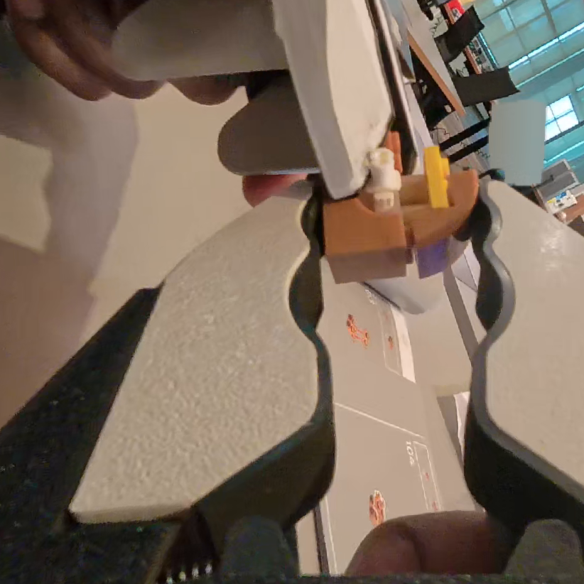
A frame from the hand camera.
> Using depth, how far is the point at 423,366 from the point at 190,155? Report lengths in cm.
22.3
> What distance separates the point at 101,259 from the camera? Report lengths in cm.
20.8
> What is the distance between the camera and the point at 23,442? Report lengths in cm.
7.8
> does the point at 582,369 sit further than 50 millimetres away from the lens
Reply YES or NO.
YES
